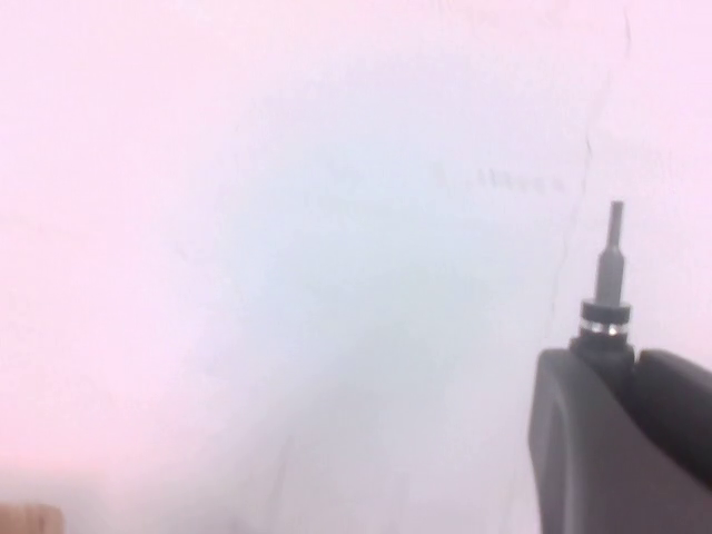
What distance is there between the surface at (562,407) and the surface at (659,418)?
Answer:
2.3 centimeters
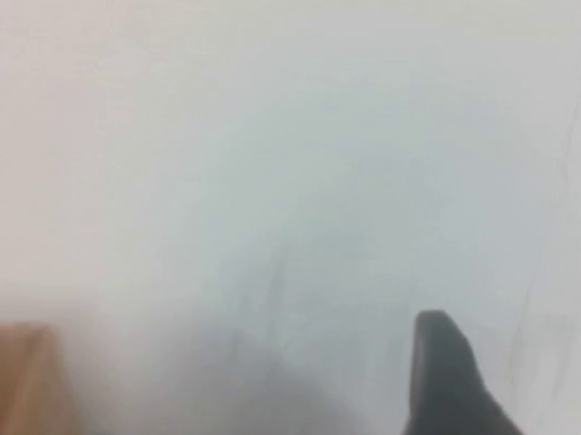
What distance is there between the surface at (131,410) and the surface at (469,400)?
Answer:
37.9 centimeters
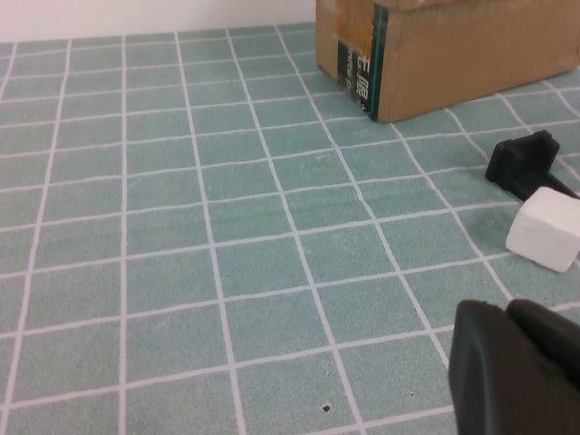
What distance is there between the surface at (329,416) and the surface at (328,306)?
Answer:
6.0 centimeters
